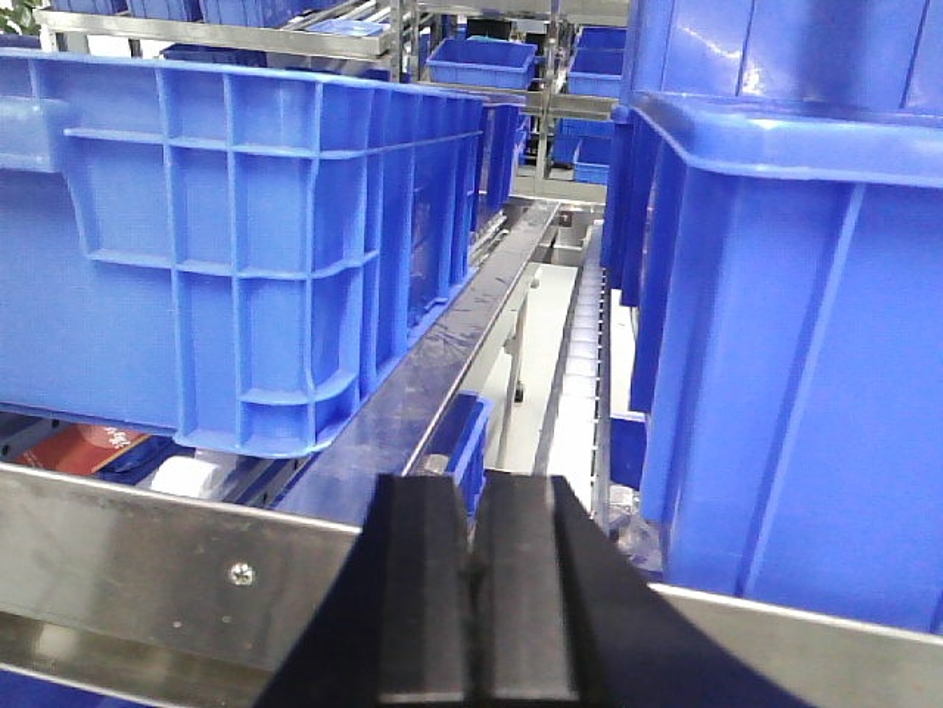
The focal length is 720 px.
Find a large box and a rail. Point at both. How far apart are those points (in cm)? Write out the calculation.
Large box: pixel (265, 236), depth ≈ 29.4 cm
Rail: pixel (134, 562), depth ≈ 26.2 cm
Gap in the image plane ≈ 12.7 cm
Depth gap = 29.4 - 26.2 = 3.2 cm
Distance = √(gap in the image plane² + depth gap²) = √(12.7² + 3.2²) = 13.1 cm
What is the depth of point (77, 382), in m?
0.335
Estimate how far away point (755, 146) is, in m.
0.212
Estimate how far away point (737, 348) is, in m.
0.241
